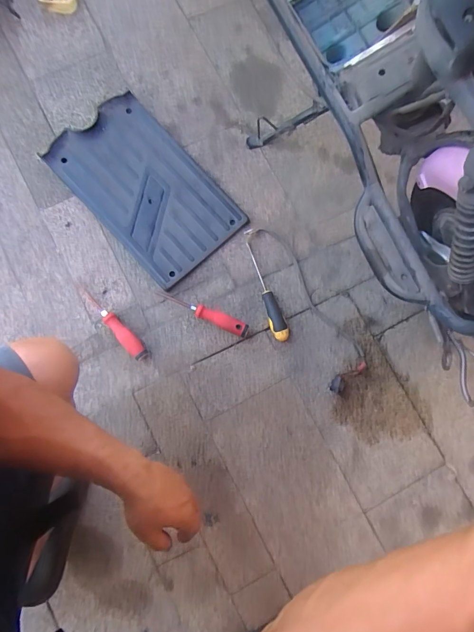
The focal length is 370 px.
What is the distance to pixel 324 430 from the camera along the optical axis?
0.74 meters

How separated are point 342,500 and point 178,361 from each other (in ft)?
1.39

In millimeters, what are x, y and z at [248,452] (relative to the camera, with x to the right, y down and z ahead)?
(23, 271, 728)

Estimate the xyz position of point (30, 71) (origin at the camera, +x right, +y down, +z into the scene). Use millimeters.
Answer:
(-447, -528, 792)

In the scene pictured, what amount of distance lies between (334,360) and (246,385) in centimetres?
19.3

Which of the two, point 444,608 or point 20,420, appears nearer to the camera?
point 444,608

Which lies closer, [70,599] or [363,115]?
[363,115]

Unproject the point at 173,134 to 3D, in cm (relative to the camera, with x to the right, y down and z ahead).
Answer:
(-13.9, -39.6, 80.0)

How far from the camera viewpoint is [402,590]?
258 mm

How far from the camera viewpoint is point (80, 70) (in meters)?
0.81

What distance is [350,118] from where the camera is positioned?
552 millimetres

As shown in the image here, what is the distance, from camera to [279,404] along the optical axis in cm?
74.8

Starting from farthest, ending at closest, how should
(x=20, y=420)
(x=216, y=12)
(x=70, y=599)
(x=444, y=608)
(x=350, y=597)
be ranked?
1. (x=216, y=12)
2. (x=70, y=599)
3. (x=20, y=420)
4. (x=350, y=597)
5. (x=444, y=608)

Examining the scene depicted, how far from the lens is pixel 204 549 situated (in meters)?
0.70

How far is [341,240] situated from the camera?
0.81 m

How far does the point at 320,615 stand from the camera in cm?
26.6

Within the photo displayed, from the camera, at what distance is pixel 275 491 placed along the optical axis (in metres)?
0.72

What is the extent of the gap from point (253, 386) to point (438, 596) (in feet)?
1.69

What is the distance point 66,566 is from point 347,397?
24.68 inches

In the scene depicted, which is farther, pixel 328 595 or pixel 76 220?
pixel 76 220

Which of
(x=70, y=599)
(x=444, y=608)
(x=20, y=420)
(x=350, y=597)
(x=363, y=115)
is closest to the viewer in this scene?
(x=444, y=608)

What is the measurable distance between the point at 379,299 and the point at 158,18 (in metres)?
0.83

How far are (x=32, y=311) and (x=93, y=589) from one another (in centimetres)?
54.3
